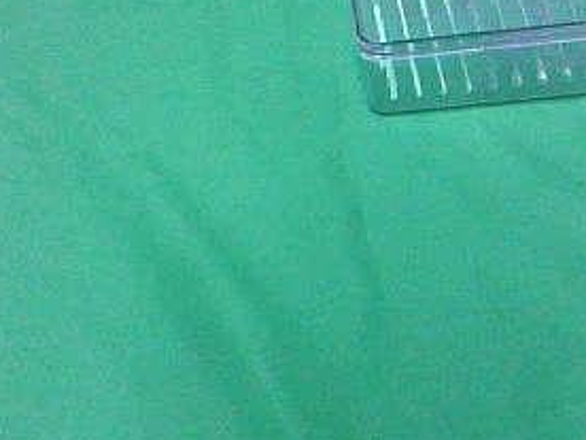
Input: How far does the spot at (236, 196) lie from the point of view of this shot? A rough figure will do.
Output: 0.43 m or so.
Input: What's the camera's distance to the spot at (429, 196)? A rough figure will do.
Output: Roughly 0.43 m from the viewpoint.
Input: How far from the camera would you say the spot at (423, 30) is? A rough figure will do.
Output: About 0.48 m.
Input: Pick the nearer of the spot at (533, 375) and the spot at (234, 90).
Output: the spot at (533, 375)
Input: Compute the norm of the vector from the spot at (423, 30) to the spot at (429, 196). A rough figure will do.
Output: I'd say 0.09 m.
